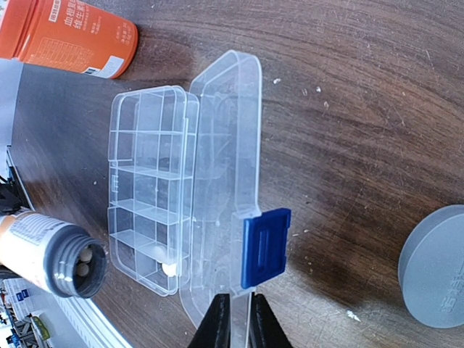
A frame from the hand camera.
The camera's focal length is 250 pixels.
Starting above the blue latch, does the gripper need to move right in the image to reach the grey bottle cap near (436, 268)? yes
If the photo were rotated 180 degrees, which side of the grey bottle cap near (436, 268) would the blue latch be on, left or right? right
